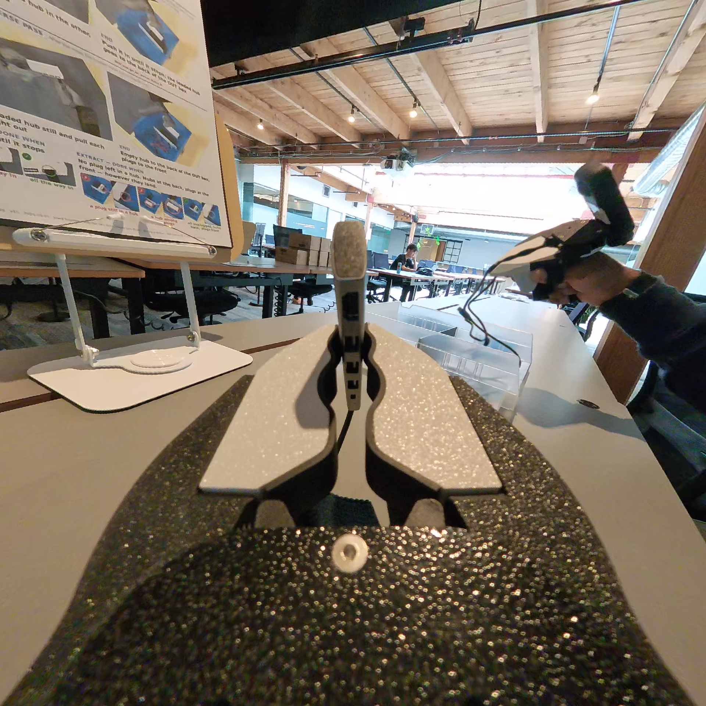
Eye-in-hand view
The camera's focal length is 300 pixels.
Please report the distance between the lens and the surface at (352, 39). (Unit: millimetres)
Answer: 3717 millimetres
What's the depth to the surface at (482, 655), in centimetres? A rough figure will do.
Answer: 4 centimetres
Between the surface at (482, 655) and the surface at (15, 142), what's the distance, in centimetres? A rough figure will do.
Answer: 51 centimetres
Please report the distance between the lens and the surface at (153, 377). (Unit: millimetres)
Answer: 380 millimetres
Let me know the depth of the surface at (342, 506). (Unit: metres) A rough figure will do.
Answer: 0.24 metres
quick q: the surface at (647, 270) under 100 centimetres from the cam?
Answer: no
